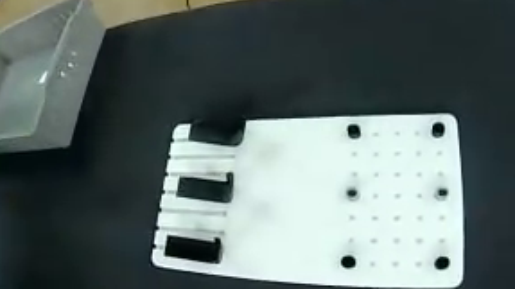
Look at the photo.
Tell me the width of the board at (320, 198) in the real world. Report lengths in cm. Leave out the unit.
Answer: 15.9
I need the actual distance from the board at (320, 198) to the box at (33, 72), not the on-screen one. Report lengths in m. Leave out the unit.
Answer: 0.582
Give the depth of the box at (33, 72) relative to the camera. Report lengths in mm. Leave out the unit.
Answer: 586
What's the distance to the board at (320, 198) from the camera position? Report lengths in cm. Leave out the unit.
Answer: 34.1
